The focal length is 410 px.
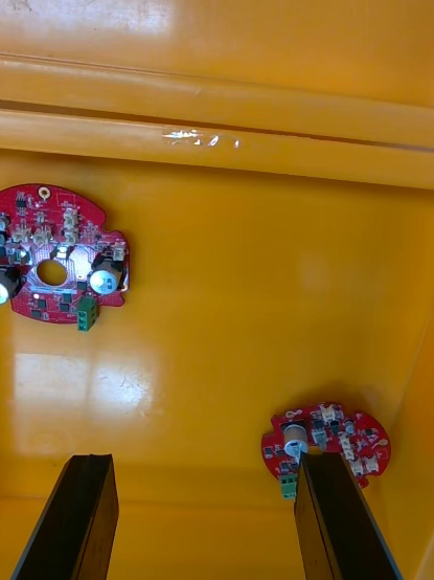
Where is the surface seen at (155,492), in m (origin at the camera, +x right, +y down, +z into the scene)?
(-0.049, 0.159, 0.327)

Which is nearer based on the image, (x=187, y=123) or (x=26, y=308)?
(x=187, y=123)

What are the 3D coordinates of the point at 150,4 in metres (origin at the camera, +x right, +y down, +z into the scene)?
(-0.033, -0.141, 0.195)

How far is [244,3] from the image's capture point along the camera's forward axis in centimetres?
19.7

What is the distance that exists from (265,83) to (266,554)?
0.317 meters

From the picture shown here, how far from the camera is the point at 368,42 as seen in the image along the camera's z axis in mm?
207

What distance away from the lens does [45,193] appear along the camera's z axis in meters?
0.216

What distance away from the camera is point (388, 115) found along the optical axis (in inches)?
6.35

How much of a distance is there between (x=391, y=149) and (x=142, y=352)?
190mm

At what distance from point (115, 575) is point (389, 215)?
296mm

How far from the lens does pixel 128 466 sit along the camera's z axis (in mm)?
316

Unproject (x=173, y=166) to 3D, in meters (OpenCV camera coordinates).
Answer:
(-0.024, -0.068, 0.226)

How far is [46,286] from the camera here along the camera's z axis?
247 millimetres

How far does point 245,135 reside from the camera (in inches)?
6.40

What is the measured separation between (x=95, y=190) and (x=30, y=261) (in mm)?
57

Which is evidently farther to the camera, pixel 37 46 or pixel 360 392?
pixel 360 392

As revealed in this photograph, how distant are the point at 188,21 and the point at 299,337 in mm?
195

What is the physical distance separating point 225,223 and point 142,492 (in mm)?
225

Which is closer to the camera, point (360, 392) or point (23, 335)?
point (23, 335)

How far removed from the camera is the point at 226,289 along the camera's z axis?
0.258m

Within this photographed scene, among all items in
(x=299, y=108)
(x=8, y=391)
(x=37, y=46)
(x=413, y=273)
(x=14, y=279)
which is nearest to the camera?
(x=299, y=108)

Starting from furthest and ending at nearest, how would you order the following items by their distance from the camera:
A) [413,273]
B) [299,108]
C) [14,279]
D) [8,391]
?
1. [8,391]
2. [413,273]
3. [14,279]
4. [299,108]

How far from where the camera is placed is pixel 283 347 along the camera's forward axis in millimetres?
277
